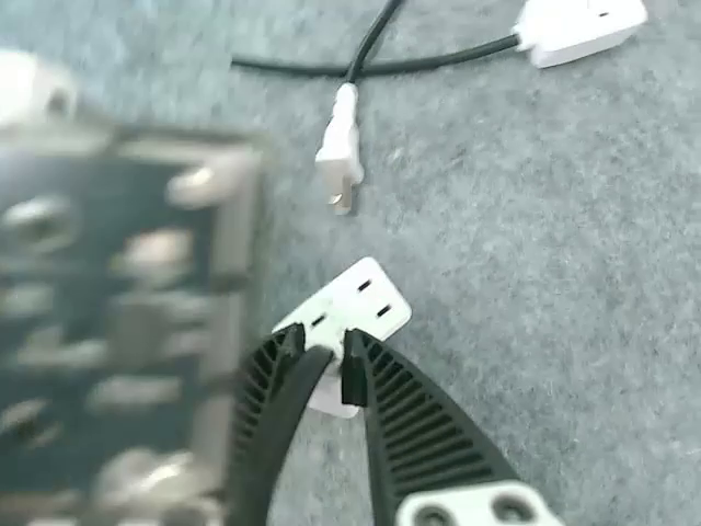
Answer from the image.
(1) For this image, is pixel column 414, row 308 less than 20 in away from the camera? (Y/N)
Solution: Y
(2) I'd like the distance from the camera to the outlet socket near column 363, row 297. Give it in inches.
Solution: 8.1 in
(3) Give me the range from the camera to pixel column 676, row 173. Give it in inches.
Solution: 9.6 in
